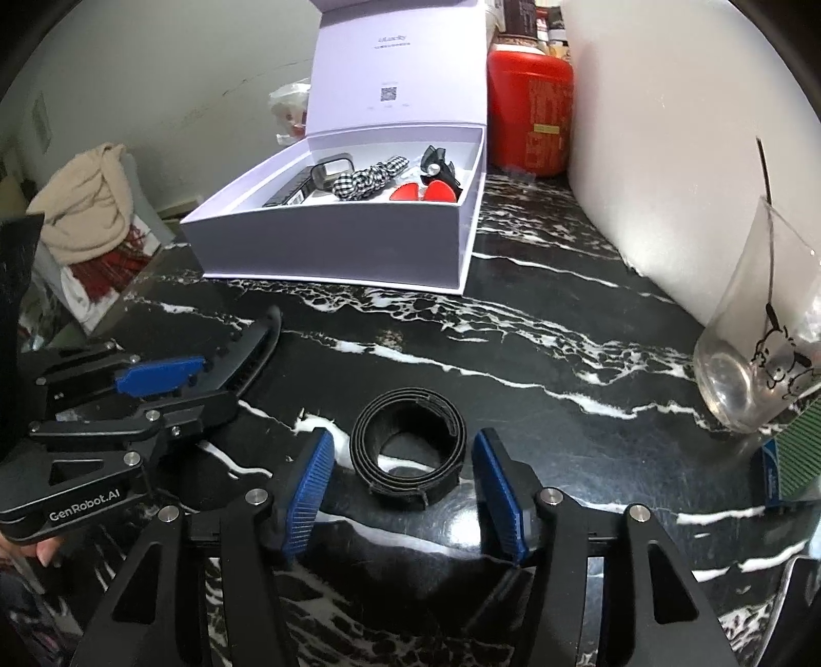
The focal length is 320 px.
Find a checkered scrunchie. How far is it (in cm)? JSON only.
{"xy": [354, 186], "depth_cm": 25.2}
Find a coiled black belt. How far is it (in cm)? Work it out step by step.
Position in the image: (420, 413)
Edge pixels: (352, 430), (463, 460)
Size in the image = √((463 - 352)² + (460 - 430)²) = 115 px
True size ≈ 4.0 cm
Distance = focal length × true size / size in the image = 320 × 4.0 / 115 = 11.1 cm
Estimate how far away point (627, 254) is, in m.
0.195
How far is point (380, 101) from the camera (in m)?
0.282
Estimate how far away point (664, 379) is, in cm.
13.1
